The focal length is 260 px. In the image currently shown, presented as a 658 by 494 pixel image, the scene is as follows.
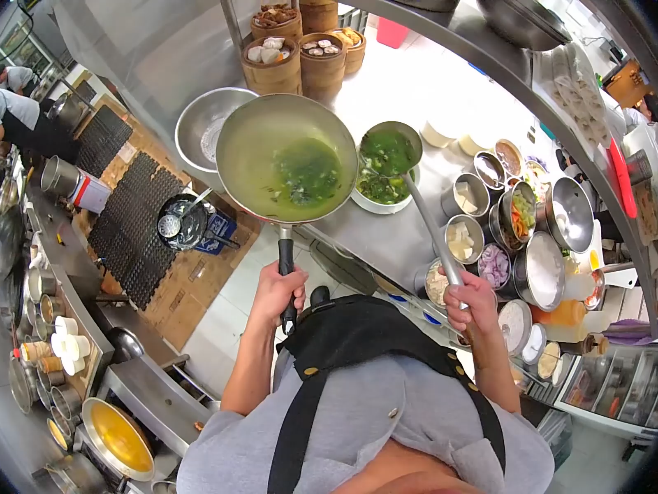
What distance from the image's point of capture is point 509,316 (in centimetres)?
56.5

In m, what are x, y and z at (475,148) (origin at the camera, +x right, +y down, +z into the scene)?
(0.448, -0.292, 0.638)

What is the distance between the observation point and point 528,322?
53.8cm

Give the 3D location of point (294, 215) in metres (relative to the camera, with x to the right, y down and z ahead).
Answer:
(-0.069, -0.063, 0.504)

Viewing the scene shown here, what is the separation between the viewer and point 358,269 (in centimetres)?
104.8

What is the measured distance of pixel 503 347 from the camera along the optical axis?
1.017ft

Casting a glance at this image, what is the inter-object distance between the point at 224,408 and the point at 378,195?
0.56 metres

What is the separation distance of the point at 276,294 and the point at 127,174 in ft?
6.18

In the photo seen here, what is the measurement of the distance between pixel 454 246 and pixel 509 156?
386mm

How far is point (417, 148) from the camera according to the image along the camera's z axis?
0.49 m

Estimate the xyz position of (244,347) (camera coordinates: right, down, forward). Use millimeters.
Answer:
(-131, 158, 362)

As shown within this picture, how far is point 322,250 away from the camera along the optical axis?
1.08 metres

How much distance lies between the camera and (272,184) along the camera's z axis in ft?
1.72

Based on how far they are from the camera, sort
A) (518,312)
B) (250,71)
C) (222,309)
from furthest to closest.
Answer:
1. (222,309)
2. (518,312)
3. (250,71)

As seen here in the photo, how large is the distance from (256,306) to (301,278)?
0.271ft

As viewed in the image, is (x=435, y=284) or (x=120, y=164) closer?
(x=435, y=284)

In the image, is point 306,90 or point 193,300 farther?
point 193,300

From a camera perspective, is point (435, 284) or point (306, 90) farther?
point (306, 90)

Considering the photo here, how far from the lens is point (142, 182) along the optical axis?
1.42m

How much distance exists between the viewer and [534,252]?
53.8cm

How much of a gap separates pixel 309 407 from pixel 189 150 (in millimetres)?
629

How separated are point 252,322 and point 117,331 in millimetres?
1204

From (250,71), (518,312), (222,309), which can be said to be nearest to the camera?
(250,71)
